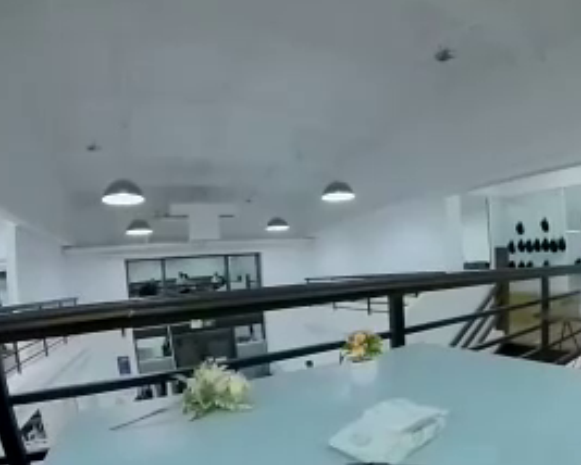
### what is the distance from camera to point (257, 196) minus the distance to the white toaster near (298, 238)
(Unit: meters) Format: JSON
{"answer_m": null}

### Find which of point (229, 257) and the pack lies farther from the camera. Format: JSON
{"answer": "point (229, 257)"}

